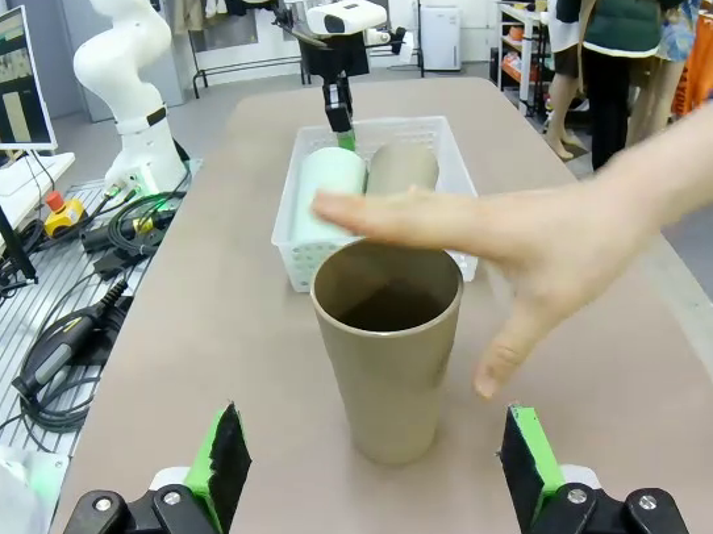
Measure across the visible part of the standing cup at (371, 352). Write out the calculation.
True size ≈ 7.1 cm
Edges: (325, 346), (448, 362)
Size in the image = √((448 - 325)² + (362 - 346)²) = 124 px
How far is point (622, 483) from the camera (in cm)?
30.8
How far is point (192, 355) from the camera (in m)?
0.45
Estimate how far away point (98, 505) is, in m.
0.08
